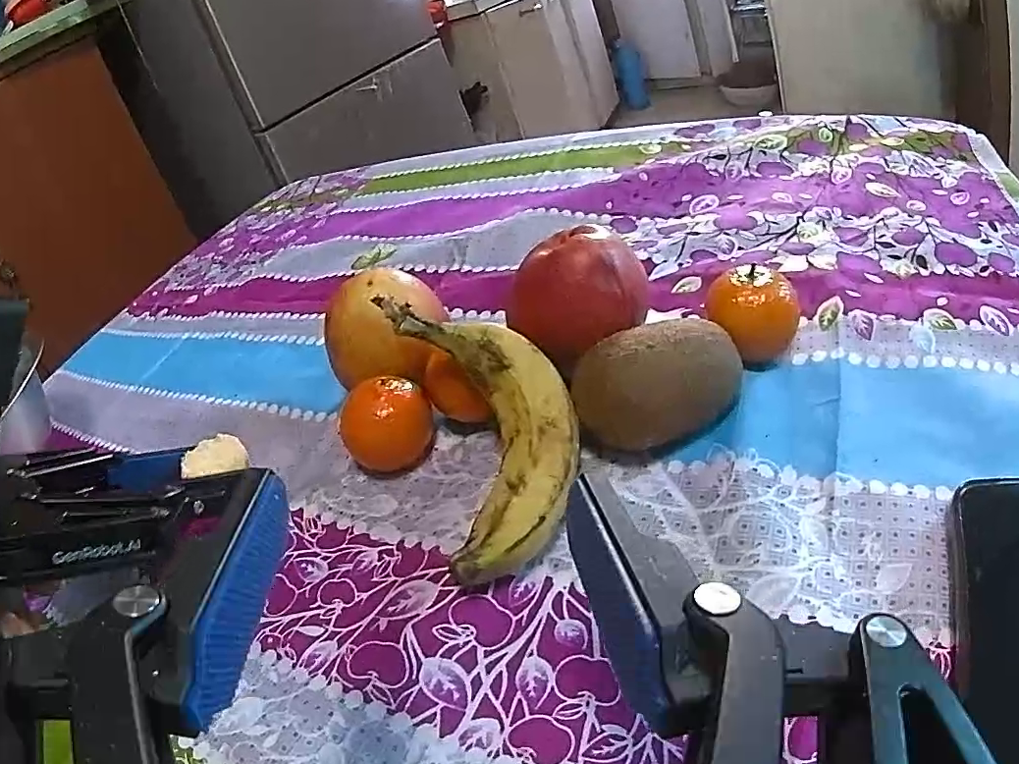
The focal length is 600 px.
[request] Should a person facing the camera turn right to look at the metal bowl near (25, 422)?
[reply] Yes
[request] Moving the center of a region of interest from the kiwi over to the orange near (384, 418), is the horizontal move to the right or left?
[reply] Left
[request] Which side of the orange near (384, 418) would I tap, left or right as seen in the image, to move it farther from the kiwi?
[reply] Right
